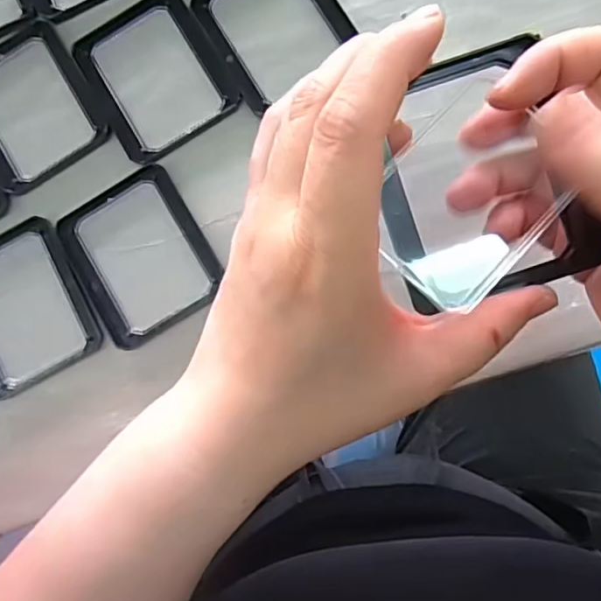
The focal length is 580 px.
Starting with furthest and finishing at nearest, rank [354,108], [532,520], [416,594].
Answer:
[532,520], [416,594], [354,108]

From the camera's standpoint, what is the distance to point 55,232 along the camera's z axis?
310 mm

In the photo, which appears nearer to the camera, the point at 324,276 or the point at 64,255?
the point at 324,276

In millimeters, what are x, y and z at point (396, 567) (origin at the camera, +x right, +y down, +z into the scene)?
(41, 113, 253)

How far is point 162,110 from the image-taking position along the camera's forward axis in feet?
1.014

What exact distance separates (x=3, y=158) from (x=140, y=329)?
12.6cm

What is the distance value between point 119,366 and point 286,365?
15.8 centimetres

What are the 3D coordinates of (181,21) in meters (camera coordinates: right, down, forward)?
(-0.065, -0.153, 0.308)

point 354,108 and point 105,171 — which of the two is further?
point 105,171

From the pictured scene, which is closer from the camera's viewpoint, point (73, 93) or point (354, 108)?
point (354, 108)

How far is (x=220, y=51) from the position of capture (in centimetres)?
30.5

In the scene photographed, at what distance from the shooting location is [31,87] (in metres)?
0.319

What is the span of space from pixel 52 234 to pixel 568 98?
0.852 feet

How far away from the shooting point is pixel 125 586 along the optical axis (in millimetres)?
195

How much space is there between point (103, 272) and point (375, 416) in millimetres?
187

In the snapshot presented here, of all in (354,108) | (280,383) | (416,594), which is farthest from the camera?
(416,594)

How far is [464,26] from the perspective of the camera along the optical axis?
29.3cm

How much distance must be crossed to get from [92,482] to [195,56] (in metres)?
0.222

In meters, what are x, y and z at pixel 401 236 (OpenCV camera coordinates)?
(0.034, -0.021, 0.191)

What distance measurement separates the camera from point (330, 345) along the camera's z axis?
165 mm

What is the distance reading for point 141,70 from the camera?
0.311 m

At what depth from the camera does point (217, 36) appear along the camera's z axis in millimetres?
306

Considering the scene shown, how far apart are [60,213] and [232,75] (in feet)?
0.389
